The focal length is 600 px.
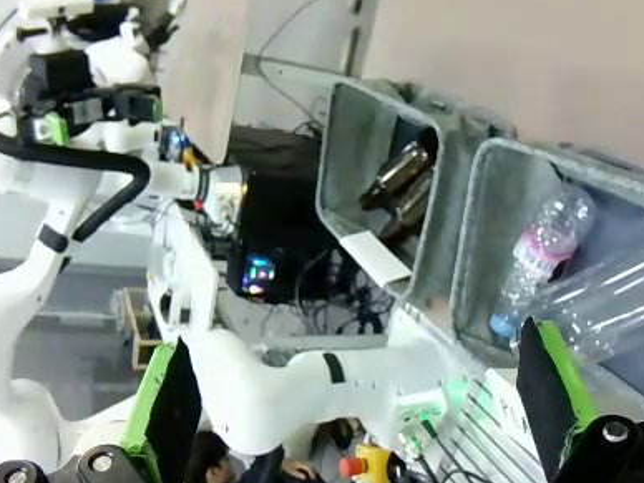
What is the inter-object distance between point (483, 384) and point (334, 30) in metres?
2.266

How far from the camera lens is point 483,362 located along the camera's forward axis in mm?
567

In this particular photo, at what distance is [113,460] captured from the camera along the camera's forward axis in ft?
0.348

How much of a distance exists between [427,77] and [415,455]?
607mm

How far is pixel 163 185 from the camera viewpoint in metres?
1.882

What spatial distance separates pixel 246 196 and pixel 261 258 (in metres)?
0.719

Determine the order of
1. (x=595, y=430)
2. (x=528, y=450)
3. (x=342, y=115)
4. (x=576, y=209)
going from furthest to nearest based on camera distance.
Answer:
(x=342, y=115)
(x=528, y=450)
(x=576, y=209)
(x=595, y=430)

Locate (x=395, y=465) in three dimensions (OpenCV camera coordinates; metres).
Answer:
(0.132, 0.408, 1.042)

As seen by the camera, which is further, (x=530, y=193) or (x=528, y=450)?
(x=528, y=450)

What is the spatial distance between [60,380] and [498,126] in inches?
178.88

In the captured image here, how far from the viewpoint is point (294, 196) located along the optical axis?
2106 mm

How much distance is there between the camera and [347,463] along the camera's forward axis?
107.3 cm

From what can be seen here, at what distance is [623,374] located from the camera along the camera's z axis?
0.508 m

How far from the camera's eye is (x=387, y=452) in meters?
1.046

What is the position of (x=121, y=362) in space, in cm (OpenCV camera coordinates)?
(-168.7, 103.4, 485.5)

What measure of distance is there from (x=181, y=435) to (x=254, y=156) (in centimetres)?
204.2

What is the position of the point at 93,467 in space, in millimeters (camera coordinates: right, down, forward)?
(-44, 44, 106)

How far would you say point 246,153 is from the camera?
7.066 ft

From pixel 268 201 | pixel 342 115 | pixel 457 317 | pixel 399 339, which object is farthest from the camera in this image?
pixel 268 201

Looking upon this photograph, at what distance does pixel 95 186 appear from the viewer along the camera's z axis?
0.726 metres

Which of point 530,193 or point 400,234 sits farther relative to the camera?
point 400,234

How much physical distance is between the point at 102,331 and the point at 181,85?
346.7cm

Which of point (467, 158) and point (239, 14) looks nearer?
point (467, 158)
